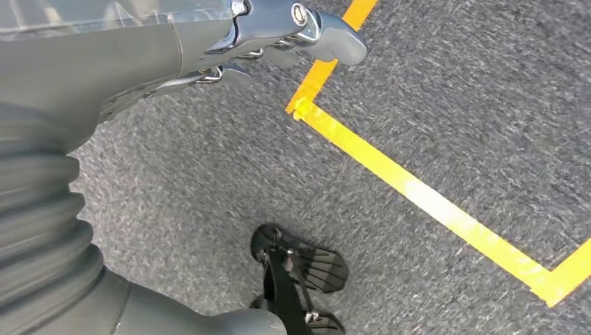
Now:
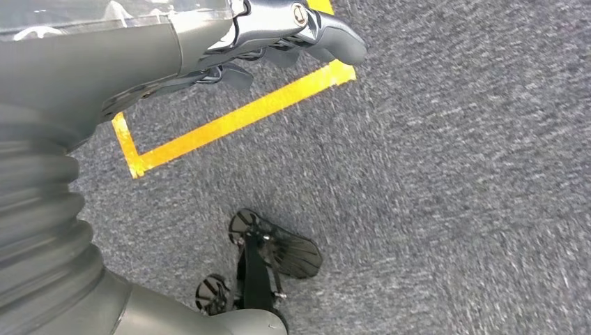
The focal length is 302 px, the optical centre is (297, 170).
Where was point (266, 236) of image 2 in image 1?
[289, 251]
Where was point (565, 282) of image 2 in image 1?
out of view
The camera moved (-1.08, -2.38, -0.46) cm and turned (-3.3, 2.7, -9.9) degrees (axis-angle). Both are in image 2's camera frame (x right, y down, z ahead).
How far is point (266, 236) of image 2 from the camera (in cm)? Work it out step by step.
In image 1: (289, 251)
Lens distortion: small
With the camera's turn undone = (289, 251) rotated by (3.3, -2.7, 9.9) degrees = (263, 229)
Disparity in y = 229 - 236 = -7 px, too small to triangulate
Estimated depth ≈ 67.1 cm
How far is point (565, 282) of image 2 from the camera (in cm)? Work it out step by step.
In image 1: out of view, so can't triangulate
Estimated depth ≈ 56.7 cm
